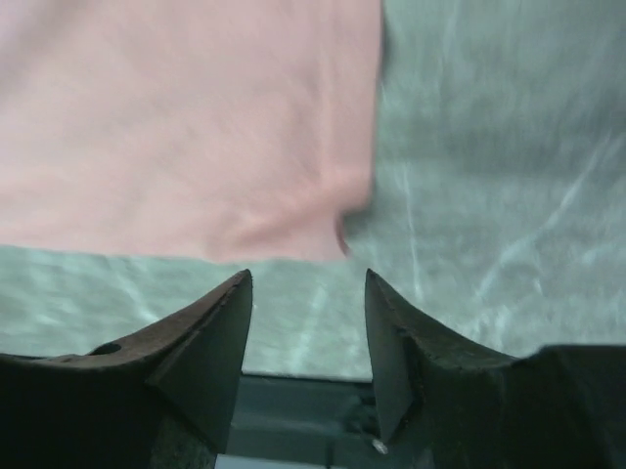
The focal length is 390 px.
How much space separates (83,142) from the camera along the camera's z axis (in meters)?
0.223

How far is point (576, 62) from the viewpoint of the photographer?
0.160 meters

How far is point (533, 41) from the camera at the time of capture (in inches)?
6.25

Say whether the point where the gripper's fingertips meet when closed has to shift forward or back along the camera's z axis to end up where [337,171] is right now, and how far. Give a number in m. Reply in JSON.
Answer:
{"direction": "forward", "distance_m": 0.056}

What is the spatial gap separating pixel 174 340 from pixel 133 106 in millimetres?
170

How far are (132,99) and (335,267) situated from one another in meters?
0.148

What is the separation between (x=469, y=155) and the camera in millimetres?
188

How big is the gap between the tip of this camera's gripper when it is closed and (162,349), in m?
0.079

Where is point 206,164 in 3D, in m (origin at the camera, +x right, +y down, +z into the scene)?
(-0.064, -0.038, 0.217)

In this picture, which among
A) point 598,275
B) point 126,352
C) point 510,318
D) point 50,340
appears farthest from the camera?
point 50,340

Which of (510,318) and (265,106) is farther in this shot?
(510,318)

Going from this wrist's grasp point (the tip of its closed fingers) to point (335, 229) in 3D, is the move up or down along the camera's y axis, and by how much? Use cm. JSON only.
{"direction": "up", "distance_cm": 2.1}

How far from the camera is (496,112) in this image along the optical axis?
176 mm

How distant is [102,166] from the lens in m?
0.230

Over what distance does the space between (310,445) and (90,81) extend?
0.325 metres

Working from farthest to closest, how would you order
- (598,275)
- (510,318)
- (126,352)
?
(510,318) > (598,275) > (126,352)

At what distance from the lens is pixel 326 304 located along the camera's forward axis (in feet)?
0.838

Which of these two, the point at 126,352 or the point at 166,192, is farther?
the point at 166,192

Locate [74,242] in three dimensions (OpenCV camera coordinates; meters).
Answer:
(-0.173, 0.007, 0.268)

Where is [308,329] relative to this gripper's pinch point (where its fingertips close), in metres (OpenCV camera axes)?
(-0.003, 0.050, 0.122)

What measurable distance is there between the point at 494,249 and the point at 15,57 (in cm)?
28.0

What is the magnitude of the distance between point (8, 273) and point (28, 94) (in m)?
0.162

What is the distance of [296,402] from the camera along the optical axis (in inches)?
12.31

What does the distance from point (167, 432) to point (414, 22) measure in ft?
0.562

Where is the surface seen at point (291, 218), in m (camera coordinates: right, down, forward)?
(-0.017, -0.008, 0.225)

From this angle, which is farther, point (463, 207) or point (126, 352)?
point (463, 207)

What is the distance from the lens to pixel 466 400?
48mm
